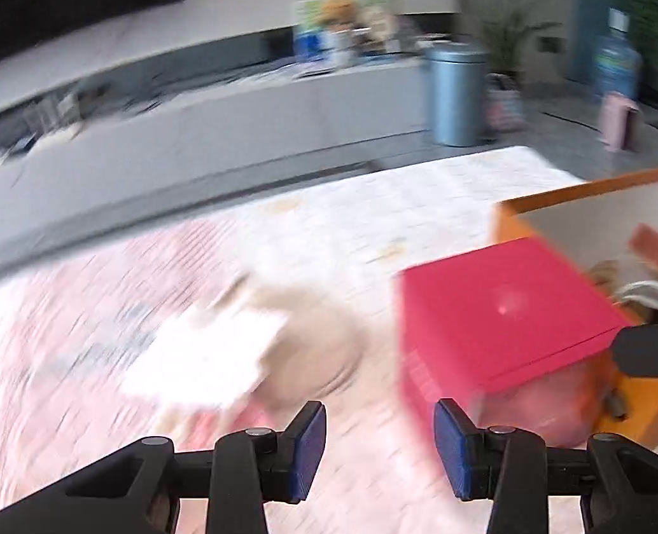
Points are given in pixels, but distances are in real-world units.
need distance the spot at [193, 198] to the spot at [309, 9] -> about 88 cm
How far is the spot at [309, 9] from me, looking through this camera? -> about 171 cm
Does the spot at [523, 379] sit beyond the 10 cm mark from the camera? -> yes
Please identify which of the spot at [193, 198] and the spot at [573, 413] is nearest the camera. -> the spot at [573, 413]
